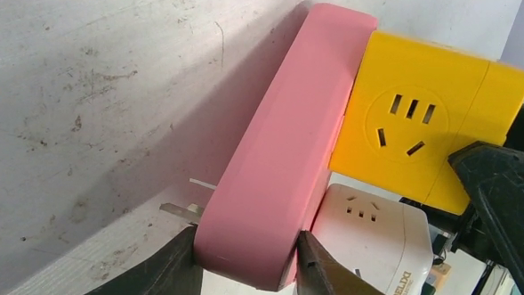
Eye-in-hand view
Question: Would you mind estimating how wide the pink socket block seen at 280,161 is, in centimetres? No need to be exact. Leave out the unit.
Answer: 3

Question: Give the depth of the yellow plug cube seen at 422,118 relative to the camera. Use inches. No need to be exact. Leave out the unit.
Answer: 6

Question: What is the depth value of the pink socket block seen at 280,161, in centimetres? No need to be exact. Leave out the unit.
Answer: 13

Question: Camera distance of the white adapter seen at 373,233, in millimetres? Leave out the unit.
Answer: 183

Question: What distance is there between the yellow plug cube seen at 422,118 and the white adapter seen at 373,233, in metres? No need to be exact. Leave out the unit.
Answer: 0.06

